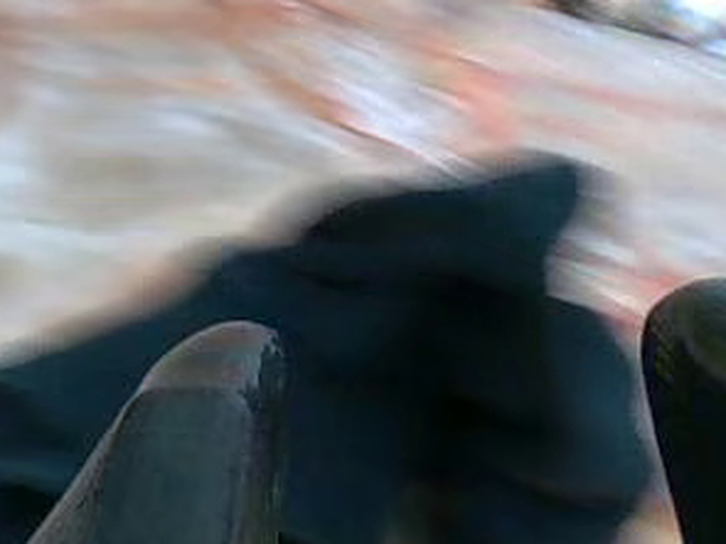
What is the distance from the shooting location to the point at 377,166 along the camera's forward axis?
49.9cm

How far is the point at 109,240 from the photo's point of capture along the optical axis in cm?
38.9

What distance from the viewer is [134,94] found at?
0.53 m

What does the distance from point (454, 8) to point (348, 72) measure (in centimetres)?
24.5

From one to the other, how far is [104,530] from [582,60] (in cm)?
78.7

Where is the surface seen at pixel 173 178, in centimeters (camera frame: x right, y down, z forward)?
(-8.5, -4.2, 44.7)

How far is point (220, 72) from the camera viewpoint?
583 mm

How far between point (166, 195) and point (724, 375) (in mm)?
369

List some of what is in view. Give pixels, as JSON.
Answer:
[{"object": "garment", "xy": [446, 331]}]

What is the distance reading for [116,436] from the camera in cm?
7.1

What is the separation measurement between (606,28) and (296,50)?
343 mm

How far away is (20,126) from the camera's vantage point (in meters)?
0.47

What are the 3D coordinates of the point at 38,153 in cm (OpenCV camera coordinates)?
(-14.7, -5.4, 44.8)

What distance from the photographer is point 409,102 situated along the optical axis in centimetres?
59.8

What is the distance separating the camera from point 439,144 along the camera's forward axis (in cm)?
54.1
